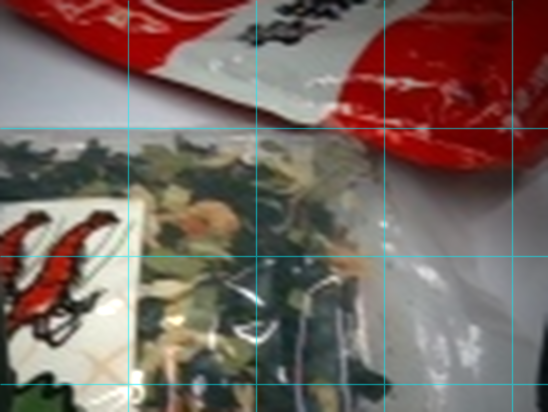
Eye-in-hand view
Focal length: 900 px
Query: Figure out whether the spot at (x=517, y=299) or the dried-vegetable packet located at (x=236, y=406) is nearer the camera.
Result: the dried-vegetable packet located at (x=236, y=406)
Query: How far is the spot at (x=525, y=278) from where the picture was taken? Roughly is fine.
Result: about 9 inches
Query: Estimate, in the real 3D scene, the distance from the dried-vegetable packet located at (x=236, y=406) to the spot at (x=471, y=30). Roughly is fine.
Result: about 6 inches
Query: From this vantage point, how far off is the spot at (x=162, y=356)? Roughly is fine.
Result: about 7 inches
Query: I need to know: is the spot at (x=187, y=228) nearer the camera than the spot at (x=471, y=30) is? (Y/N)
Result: Y
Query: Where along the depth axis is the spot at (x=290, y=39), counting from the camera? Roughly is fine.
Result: about 11 inches
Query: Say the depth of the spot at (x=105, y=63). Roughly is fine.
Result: about 11 inches
